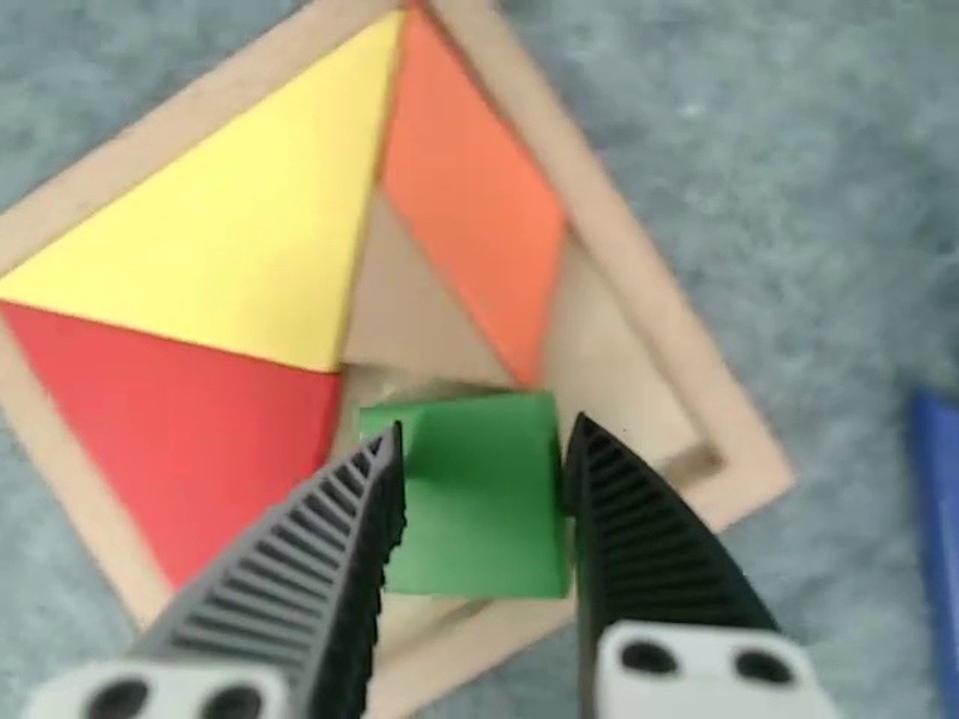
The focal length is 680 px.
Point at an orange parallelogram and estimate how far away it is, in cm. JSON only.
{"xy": [481, 225], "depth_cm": 12.8}
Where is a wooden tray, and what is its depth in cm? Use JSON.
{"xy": [667, 369], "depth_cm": 13.2}
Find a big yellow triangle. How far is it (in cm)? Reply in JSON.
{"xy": [225, 241], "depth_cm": 13.1}
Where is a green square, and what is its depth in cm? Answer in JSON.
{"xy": [481, 525], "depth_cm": 12.4}
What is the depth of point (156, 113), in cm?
13.2
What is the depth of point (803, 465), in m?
0.133
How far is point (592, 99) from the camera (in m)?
0.135
